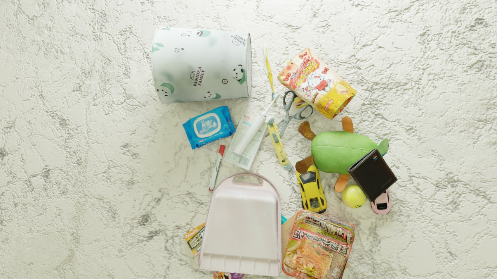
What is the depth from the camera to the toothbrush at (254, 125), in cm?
104.9
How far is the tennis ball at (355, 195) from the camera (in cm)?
98.9
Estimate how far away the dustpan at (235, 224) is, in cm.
101.0
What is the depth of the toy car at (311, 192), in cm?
102.6
